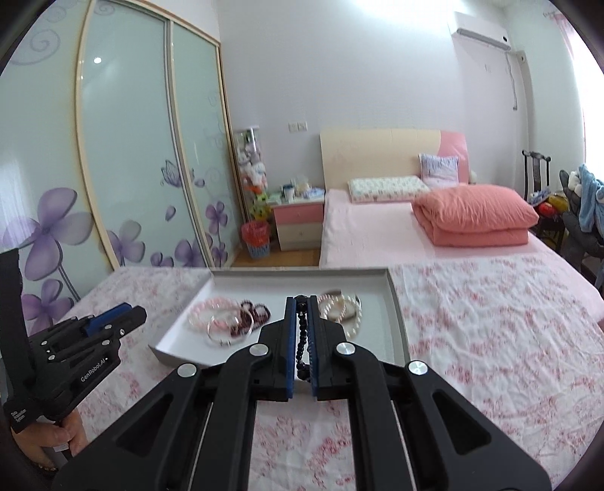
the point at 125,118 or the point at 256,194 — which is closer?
the point at 125,118

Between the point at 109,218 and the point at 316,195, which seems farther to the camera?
the point at 316,195

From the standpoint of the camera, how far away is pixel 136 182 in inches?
39.94

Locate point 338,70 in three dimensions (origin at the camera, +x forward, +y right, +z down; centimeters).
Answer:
(168.8, 33.4, -161.1)

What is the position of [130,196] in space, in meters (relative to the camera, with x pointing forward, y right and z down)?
(0.975, -0.909, -0.260)

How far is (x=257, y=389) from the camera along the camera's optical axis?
0.210 feet

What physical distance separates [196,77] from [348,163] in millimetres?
1568

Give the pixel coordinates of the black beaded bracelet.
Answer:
(302, 340)

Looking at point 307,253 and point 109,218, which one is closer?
point 109,218

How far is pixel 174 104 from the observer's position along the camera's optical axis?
1.194 metres

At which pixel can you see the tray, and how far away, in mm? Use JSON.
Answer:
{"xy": [393, 304], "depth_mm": 298}

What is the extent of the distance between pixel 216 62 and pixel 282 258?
2.070 meters

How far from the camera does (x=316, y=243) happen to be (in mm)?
2072

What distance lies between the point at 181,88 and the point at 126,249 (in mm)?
1219

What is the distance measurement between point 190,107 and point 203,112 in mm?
199

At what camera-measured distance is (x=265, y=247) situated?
207.5 centimetres

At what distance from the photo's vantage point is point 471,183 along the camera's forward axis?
1.824 m

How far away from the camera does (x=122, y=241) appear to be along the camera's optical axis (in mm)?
916

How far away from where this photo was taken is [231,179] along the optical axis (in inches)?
84.13
